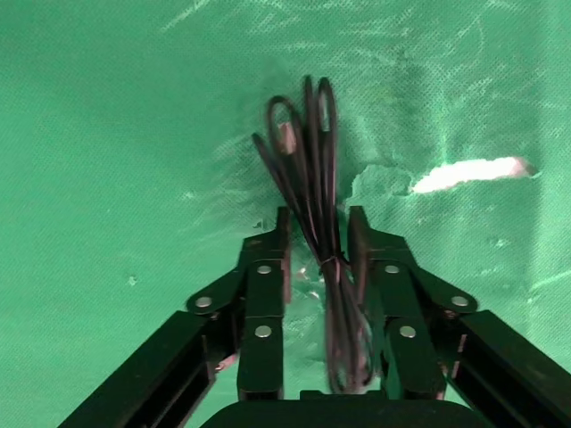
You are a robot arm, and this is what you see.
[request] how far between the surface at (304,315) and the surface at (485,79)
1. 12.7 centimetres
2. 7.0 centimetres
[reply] 1. 12.7 centimetres
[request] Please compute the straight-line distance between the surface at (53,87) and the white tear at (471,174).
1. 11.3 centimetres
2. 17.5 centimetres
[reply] 2. 17.5 centimetres
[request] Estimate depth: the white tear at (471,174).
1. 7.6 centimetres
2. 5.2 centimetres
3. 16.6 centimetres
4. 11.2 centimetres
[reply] 3. 16.6 centimetres
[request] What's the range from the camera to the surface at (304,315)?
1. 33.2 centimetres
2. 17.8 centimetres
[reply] 2. 17.8 centimetres
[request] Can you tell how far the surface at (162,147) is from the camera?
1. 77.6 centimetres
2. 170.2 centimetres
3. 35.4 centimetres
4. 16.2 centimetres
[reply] 4. 16.2 centimetres
